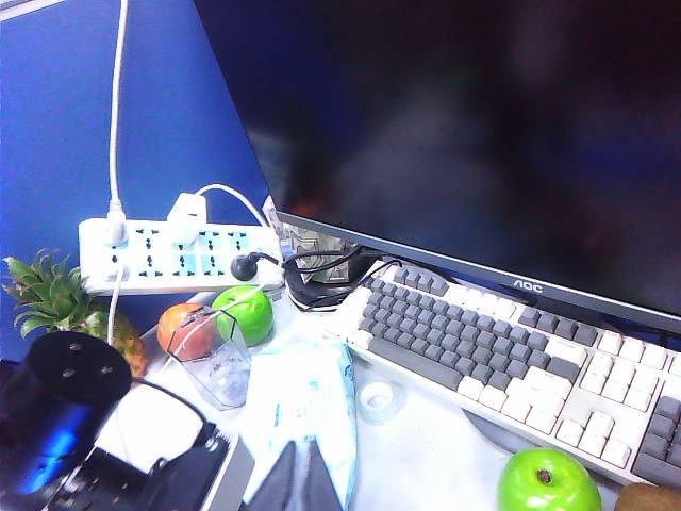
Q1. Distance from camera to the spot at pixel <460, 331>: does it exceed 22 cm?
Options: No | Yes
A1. Yes

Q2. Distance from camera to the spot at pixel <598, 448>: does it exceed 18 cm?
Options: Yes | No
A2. Yes

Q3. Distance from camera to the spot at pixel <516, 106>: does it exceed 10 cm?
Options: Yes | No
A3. Yes

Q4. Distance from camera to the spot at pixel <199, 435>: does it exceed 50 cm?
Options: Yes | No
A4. No

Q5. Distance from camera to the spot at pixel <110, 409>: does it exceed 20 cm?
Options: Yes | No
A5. Yes

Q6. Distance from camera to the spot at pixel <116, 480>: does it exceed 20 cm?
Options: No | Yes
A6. Yes

